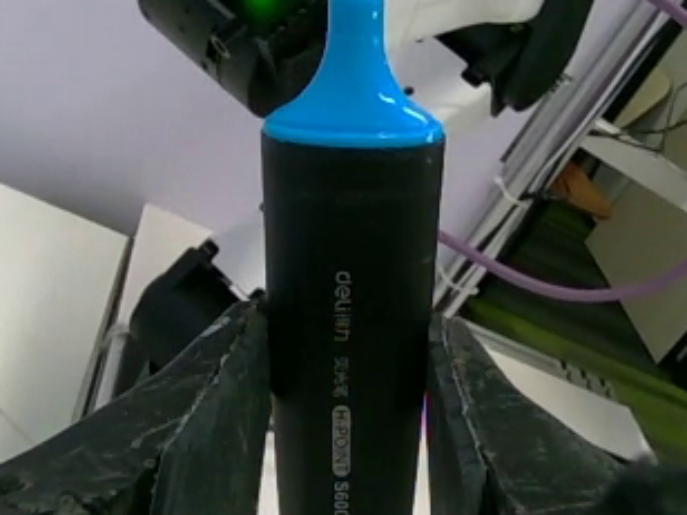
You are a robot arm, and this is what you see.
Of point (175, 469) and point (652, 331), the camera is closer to point (175, 469).
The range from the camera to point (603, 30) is 740 mm.
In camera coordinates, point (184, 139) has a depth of 794 mm.
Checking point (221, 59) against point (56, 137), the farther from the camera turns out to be point (56, 137).
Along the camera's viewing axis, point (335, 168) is 127 mm out.
